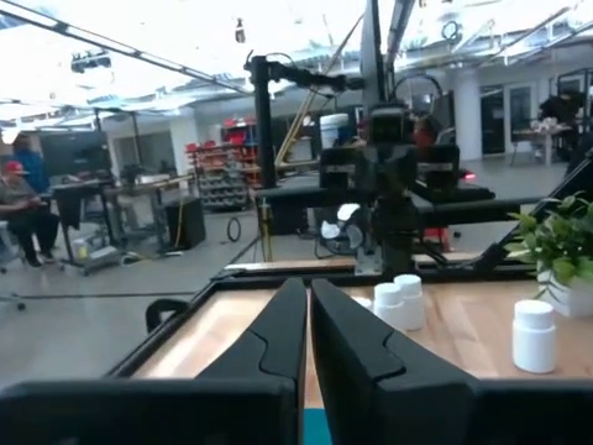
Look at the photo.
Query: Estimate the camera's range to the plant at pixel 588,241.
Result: 0.55 metres
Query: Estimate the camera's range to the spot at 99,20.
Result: 3.84 metres
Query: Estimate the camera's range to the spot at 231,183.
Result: 4.63 metres
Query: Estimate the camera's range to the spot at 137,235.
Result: 4.26 metres
